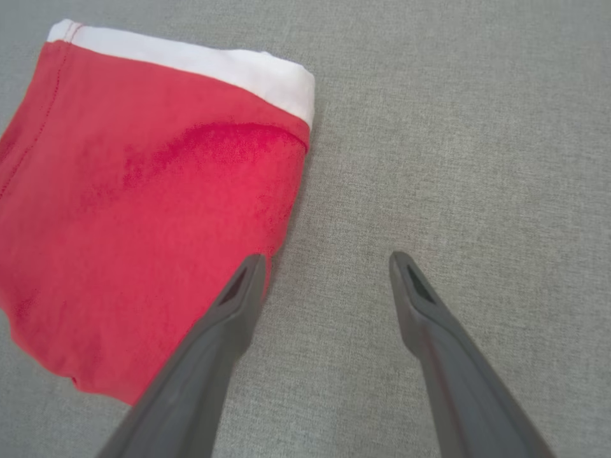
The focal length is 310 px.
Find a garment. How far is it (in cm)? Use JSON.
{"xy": [134, 186], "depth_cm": 15.6}
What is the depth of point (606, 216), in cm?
16.1
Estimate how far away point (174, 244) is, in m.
0.151
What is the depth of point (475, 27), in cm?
20.0
